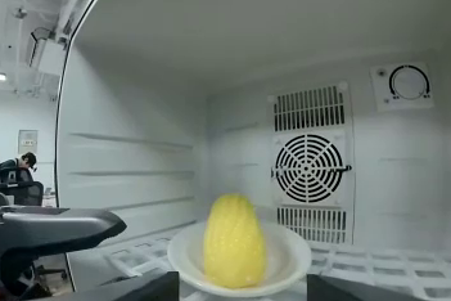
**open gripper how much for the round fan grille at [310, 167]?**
Around 3.1 in

